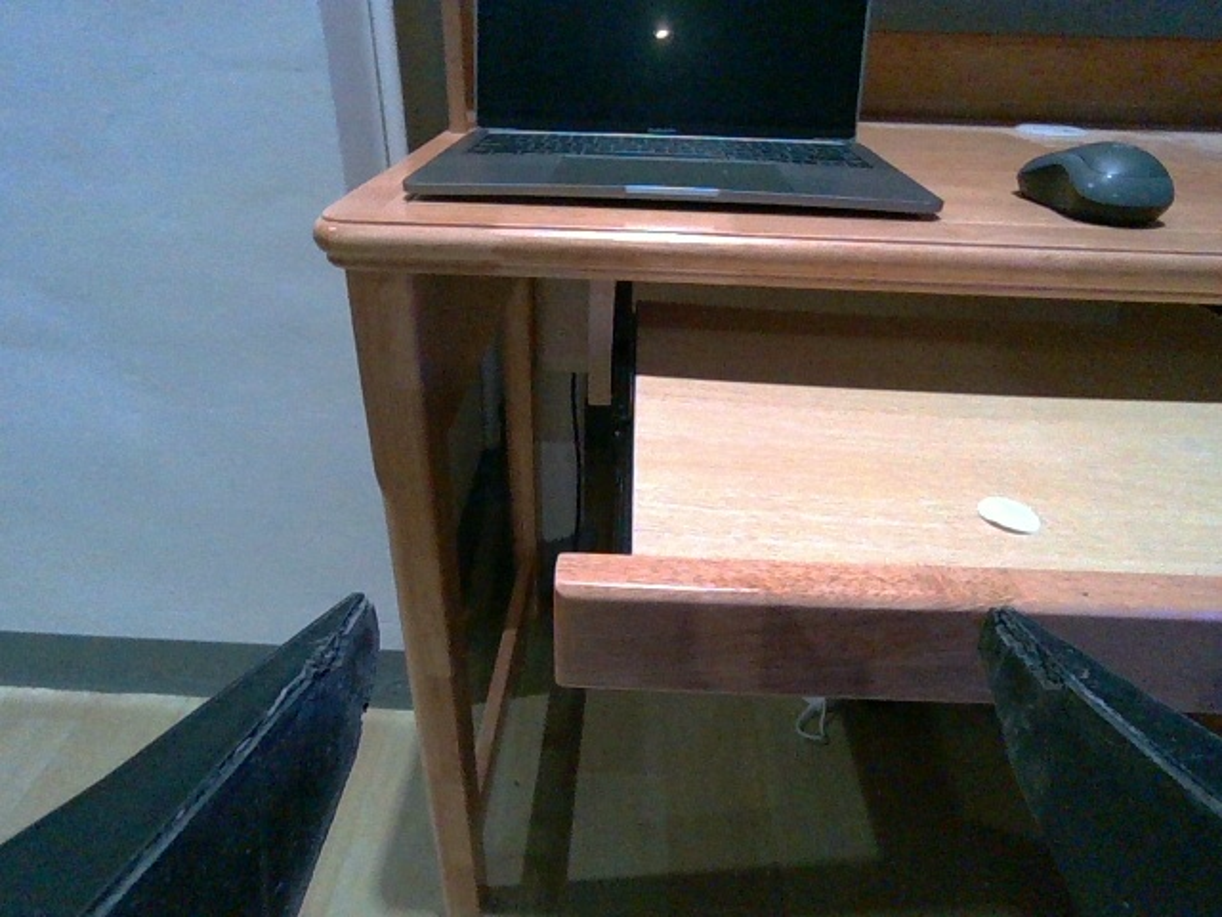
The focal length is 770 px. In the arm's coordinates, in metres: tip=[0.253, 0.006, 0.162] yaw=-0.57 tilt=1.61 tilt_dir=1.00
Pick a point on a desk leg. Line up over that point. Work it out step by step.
Desk leg: at (411, 572)
Where the gripper would land: below the image
Gap right in the image ≈ -0.133 m
Gap up in the image ≈ 0.340 m
Image right, in the arm's axes = (cos(yaw), sin(yaw)) = (cos(-0.57), sin(-0.57)) = (0.842, -0.540)
Image up, in the arm's axes = (-sin(yaw), cos(yaw)) = (0.540, 0.842)
Move = gap right * image right + gap up * image up = -0.133 * (0.842, -0.540) + 0.340 * (0.540, 0.842) = (0.072, 0.358) m
New position = tip + move = (0.253, 0.006) + (0.072, 0.358) = (0.325, 0.364) m
Length of the move = sqrt(0.072^2 + 0.358^2) = 0.365 m
Lined up already (within 0.02 m)? 0.365 >= 0.02, so no
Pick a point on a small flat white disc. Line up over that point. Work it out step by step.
Small flat white disc: at (1007, 512)
Where the gripper would land: below the image
Gap right in the image ≈ 0.160 m
Gap up in the image ≈ 0.191 m
Image right, in the arm's axes = (cos(yaw), sin(yaw)) = (cos(-0.57), sin(-0.57)) = (0.842, -0.540)
Image up, in the arm's axes = (-sin(yaw), cos(yaw)) = (0.540, 0.842)
Move = gap right * image right + gap up * image up = 0.160 * (0.842, -0.540) + 0.191 * (0.540, 0.842) = (0.238, 0.074) m
New position = tip + move = (0.253, 0.006) + (0.238, 0.074) = (0.491, 0.080) m
Length of the move = sqrt(0.238^2 + 0.074^2) = 0.249 m
Lined up already (within 0.02 m)? 0.249 >= 0.02, so no
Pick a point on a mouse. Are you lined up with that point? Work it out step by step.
Mouse: at (1095, 182)
Where the gripper would land: below the image
Gap right in the image ≈ 0.255 m
Gap up in the image ≈ 0.353 m
Image right, in the arm's axes = (cos(yaw), sin(yaw)) = (cos(-0.57), sin(-0.57)) = (0.842, -0.540)
Image up, in the arm's axes = (-sin(yaw), cos(yaw)) = (0.540, 0.842)
Move = gap right * image right + gap up * image up = 0.255 * (0.842, -0.540) + 0.353 * (0.540, 0.842) = (0.405, 0.160) m
New position = tip + move = (0.253, 0.006) + (0.405, 0.160) = (0.658, 0.166) m
Length of the move = sqrt(0.405^2 + 0.160^2) = 0.435 m
Lined up (within 0.02 m)? 0.435 >= 0.02, so no
